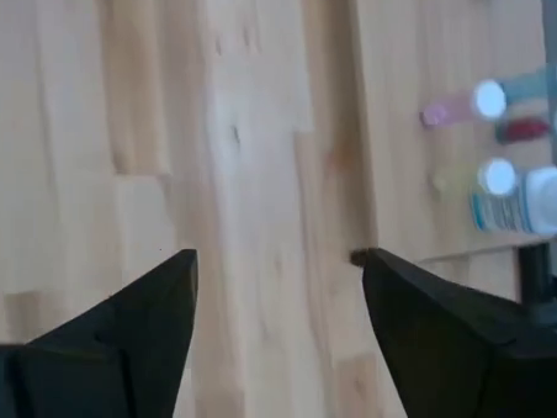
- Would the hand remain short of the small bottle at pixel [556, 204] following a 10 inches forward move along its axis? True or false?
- false
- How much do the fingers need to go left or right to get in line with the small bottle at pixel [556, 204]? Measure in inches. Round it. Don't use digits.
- right eight inches
